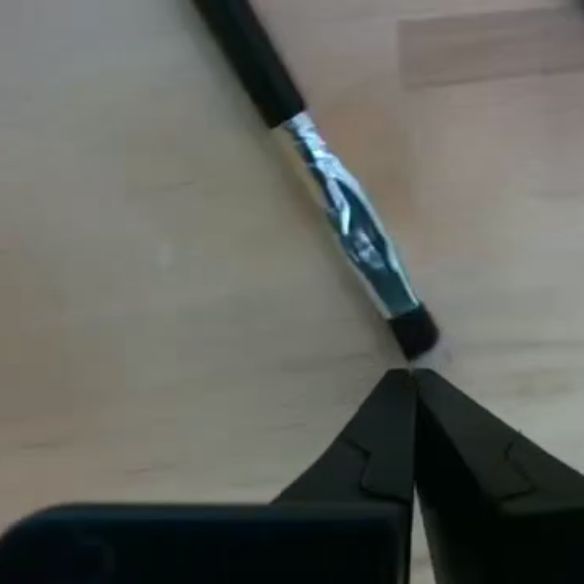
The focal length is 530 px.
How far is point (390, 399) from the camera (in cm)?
8.8
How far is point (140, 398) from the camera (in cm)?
10.0
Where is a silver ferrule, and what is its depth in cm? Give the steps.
Position in the image: (356, 226)
Edges: (292, 117), (406, 311)
Size in pixels = sqrt((406 - 292)**2 + (311 - 117)**2) = 225 px
Physical size ~ 4.1 cm
Depth = focal length * physical size / size in pixels = 530 * 4.1 / 225 = 9.7 cm
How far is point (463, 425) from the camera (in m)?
0.078
